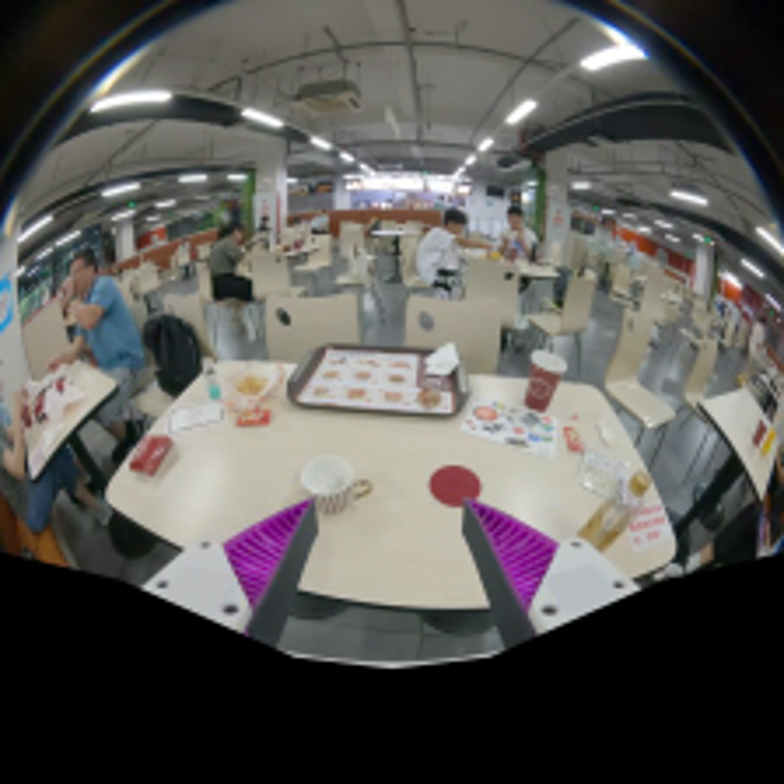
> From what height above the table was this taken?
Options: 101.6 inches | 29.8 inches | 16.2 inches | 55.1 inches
16.2 inches
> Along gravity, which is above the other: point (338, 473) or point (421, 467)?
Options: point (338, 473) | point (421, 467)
point (338, 473)
